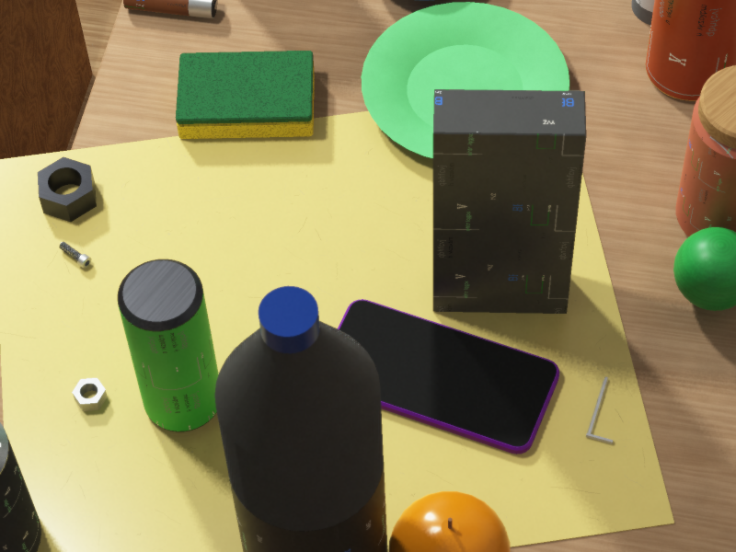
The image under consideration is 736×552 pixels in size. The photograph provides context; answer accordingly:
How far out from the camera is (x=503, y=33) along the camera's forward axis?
142.4 centimetres

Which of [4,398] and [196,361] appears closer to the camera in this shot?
[196,361]

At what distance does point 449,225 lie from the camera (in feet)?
3.976

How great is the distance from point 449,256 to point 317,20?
0.295m

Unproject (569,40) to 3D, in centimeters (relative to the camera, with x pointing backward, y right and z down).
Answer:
(-143.4, 15.3, -18.0)

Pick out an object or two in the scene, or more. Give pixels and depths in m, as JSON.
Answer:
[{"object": "box", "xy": [506, 199], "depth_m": 1.186}, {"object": "phone", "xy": [454, 376], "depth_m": 1.259}]

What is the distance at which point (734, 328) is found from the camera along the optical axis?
1.285m

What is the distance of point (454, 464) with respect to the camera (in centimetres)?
123.2

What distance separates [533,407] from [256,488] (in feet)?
0.953

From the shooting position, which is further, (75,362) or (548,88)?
(548,88)

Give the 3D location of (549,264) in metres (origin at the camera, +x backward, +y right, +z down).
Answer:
(-1.244, 0.120, -0.008)

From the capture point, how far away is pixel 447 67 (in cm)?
141.5

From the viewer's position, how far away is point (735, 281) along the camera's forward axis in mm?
1253

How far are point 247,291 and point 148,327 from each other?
0.178 meters

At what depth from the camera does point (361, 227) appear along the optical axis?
134.0cm

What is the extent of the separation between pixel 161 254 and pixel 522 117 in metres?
0.319

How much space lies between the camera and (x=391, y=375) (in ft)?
4.138

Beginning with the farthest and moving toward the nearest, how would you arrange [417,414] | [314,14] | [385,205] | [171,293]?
1. [314,14]
2. [385,205]
3. [417,414]
4. [171,293]
